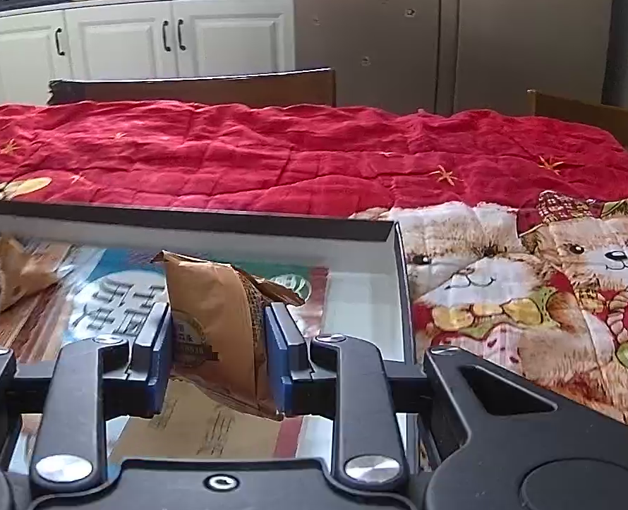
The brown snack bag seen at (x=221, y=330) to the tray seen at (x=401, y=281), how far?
6.9 in.

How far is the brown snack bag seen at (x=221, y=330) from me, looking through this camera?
5.3 in.

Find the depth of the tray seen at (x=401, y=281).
11.5 in.

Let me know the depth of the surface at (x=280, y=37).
65.2 in.

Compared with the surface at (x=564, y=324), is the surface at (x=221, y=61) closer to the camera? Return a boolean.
False

